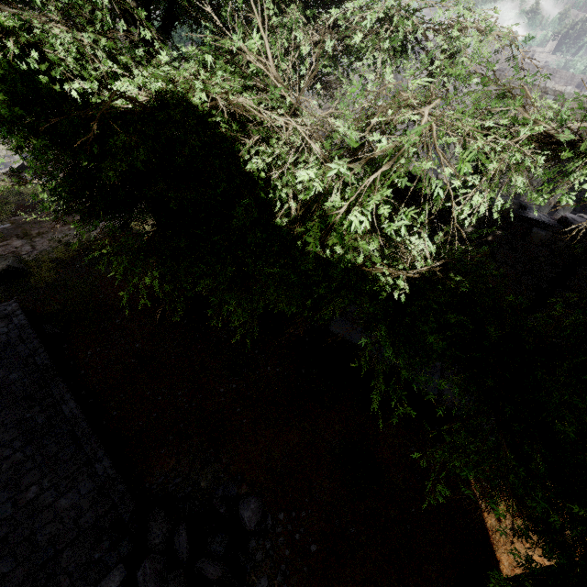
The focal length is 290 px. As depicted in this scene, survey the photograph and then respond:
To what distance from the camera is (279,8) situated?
18.2ft

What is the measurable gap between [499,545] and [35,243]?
64.4 feet

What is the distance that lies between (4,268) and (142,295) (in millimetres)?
5324

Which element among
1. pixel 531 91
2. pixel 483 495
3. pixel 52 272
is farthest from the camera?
pixel 531 91

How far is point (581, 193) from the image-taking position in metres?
21.3

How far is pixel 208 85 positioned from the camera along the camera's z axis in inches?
124

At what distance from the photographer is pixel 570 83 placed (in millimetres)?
50406

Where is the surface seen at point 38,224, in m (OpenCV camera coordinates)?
(-12.32, -3.35, 14.20)

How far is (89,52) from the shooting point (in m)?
3.98

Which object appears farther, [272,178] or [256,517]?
[256,517]

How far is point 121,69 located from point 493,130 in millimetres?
4934

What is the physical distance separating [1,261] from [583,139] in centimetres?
1717

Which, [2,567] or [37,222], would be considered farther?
[37,222]

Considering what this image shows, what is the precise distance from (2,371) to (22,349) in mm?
773

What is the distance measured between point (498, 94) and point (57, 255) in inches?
621

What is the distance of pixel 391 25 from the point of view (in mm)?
4766

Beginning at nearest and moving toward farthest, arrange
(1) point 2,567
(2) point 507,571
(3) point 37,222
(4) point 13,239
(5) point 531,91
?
(1) point 2,567, (2) point 507,571, (4) point 13,239, (3) point 37,222, (5) point 531,91

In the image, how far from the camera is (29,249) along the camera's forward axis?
12.9 metres

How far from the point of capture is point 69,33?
4.23m

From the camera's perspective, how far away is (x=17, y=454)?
7062mm

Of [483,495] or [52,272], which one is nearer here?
[483,495]

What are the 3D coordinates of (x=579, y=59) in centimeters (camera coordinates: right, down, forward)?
(7258, -5953, 7456)

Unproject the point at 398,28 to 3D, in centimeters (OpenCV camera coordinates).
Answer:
(164, -412, 457)
